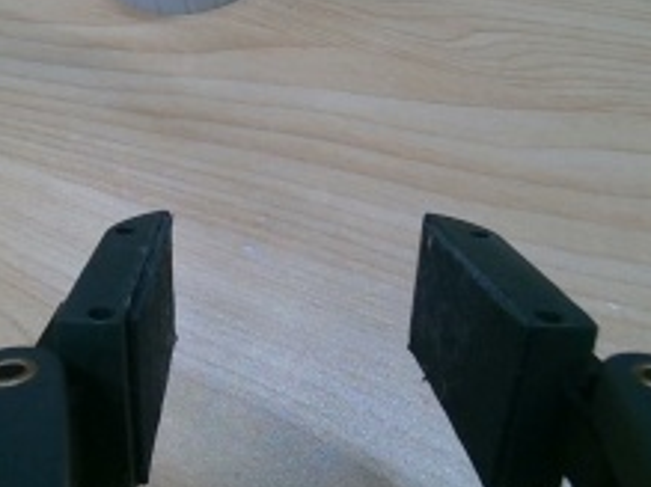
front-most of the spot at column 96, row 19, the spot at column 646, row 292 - the spot at column 646, row 292
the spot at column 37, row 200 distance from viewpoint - 16.5 centimeters
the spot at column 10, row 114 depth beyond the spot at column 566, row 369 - 11.1 centimeters
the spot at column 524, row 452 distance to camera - 8.0 centimeters
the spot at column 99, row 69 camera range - 20.1 centimeters
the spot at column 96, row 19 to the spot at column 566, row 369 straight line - 20.2 centimeters
